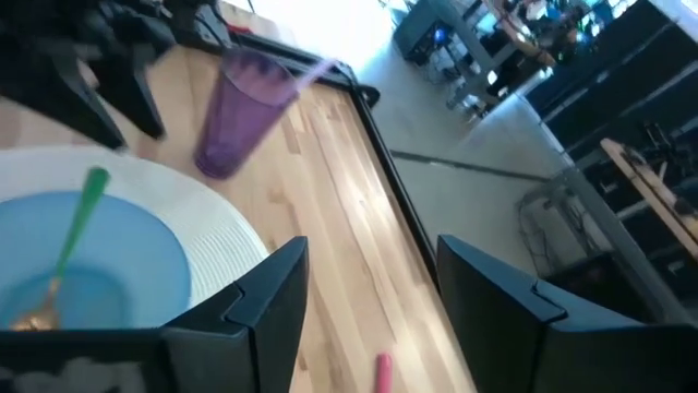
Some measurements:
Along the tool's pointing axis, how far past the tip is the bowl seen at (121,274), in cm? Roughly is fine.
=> ~20 cm.
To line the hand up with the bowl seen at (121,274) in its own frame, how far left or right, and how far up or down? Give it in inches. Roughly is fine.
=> Left 9 in, down 5 in.
